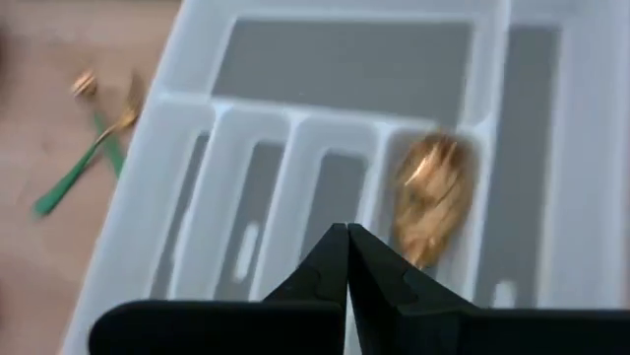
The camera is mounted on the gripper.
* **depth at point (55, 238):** 0.303m
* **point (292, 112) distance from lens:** 0.219m
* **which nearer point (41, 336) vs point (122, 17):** point (41, 336)
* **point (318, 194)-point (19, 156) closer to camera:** point (318, 194)
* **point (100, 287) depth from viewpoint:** 0.228m
